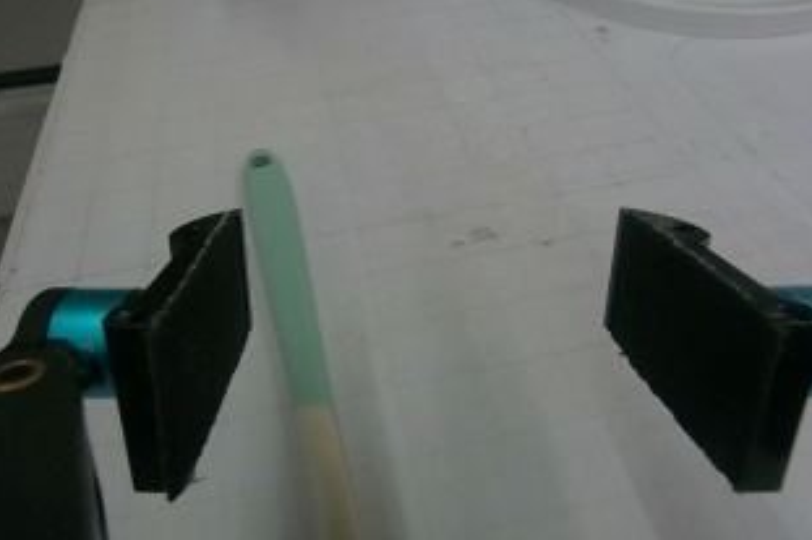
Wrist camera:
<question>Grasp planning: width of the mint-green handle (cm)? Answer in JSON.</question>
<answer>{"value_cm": 1.5}</answer>
